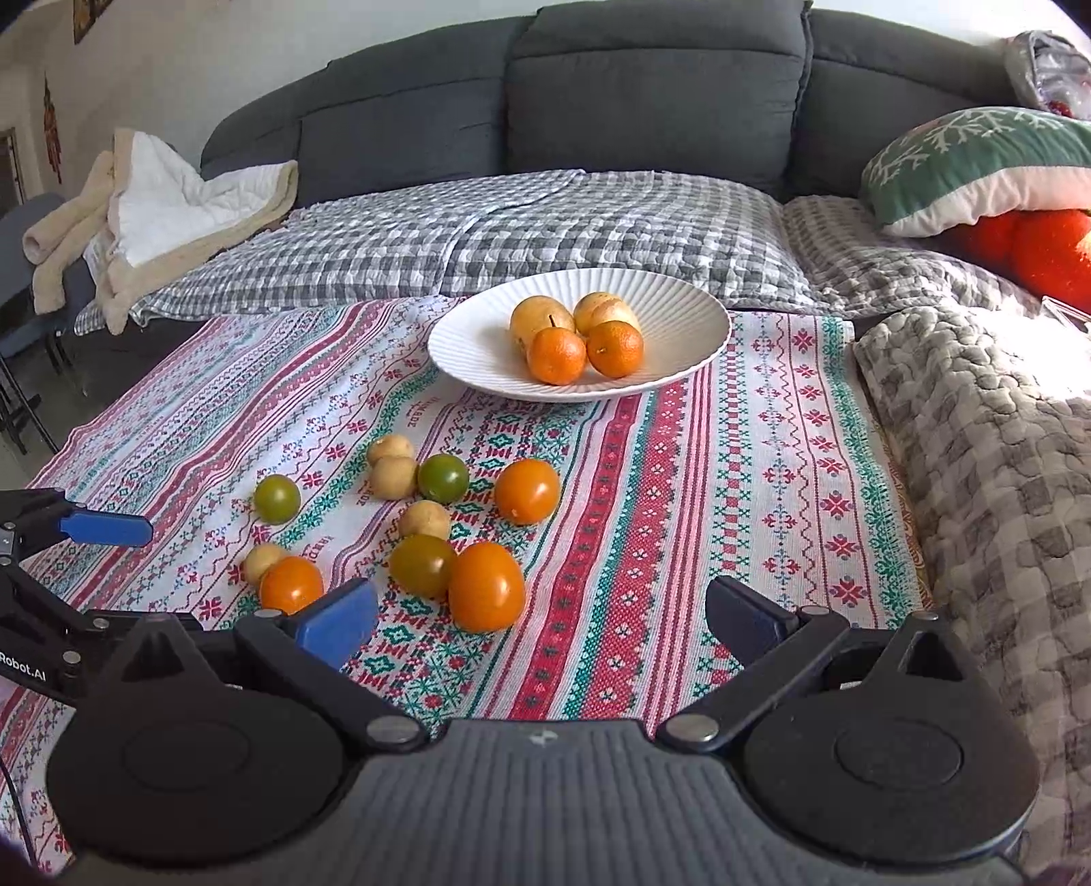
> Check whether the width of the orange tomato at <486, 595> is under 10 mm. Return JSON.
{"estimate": false}
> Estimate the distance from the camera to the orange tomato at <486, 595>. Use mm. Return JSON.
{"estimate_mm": 193}
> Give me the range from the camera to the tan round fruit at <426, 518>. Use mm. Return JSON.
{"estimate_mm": 237}
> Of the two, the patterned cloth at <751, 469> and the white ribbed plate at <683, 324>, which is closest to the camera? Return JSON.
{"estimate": "patterned cloth"}
